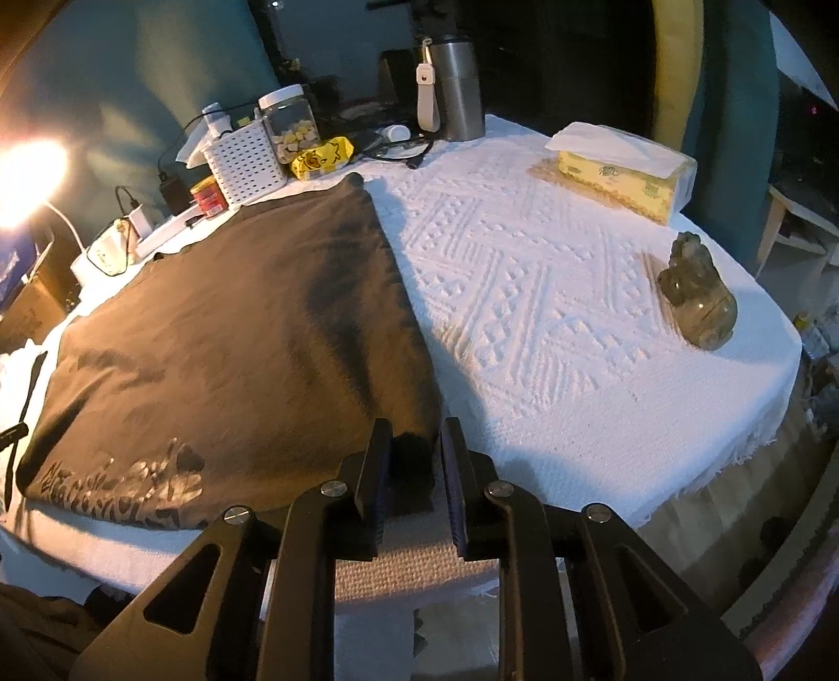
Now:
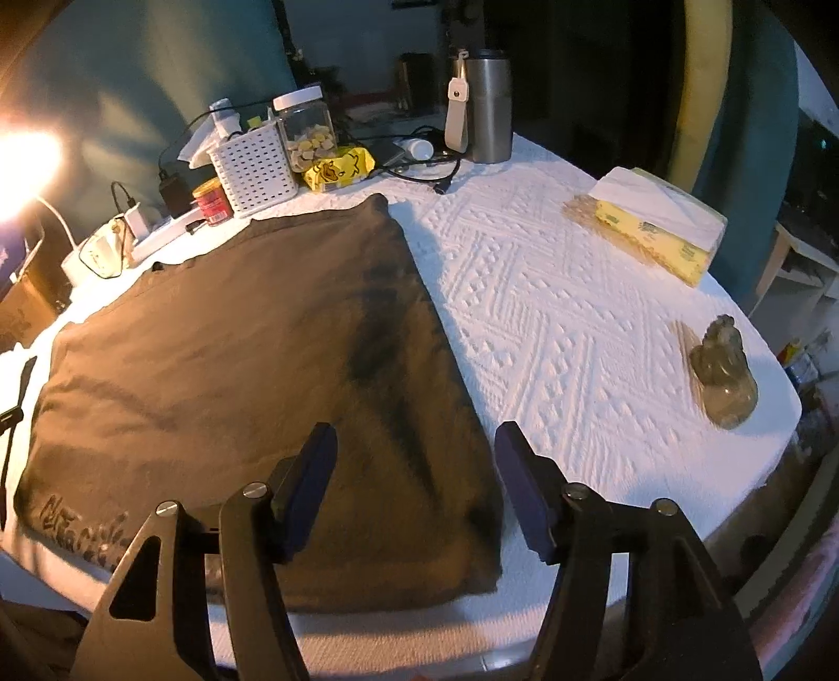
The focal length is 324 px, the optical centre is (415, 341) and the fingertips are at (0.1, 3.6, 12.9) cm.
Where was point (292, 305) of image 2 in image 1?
[269, 263]
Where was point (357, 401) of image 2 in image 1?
[310, 326]
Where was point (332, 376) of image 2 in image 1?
[293, 309]
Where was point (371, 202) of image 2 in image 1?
[347, 179]
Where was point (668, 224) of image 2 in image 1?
[622, 161]
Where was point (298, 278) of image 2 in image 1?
[276, 243]
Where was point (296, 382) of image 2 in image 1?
[264, 318]
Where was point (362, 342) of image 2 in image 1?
[324, 281]
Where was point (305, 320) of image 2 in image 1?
[279, 272]
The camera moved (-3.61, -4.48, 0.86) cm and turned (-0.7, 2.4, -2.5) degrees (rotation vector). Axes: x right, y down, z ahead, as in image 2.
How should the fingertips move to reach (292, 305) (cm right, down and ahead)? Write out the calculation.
Match in image 1: (269, 263)
Lens distortion: too large to triangulate
Depth by eye ≈ 22.4 cm
Right of the camera ≈ -9.0 cm
Down from the camera ≈ -2.7 cm
Offset = (right, down, depth) - fingertips = (-9.0, -2.7, 22.4) - (0.1, 3.6, 12.9) = (-9.1, -6.3, 9.5) cm
Between the fingers? no
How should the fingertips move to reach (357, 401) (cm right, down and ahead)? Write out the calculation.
Match in image 1: (310, 326)
Lens distortion: small
Corrected for the turn = (310, 326) rotated by (0.7, -2.4, 2.5) degrees = (296, 317)
Parallax in y = 317 - 401 = -84 px
Pixels from centre = 317 - 341 = -24 px
Depth = (focal length · move down - pixels from centre · move ahead) / parallax = (324 · (-4.48) - (-24) · 0.86) / (-84) = (-1451.52 - (-20.64)) / (-84) = -1430.88 / (-84) = 17.0 cm
Right of the camera = (x - centre x) · depth / focal length = (357 - 415) · 17.0 / 324 = -3.0 cm
Down from the camera = (y - centre y) · depth / focal length = (401 - 341) · 17.0 / 324 = 3.1 cm
Offset = (right, down, depth) - fingertips = (-3.0, 3.1, 17.0) - (0.1, 3.6, 12.9) = (-3.1, -0.5, 4.1) cm
Between the fingers? no
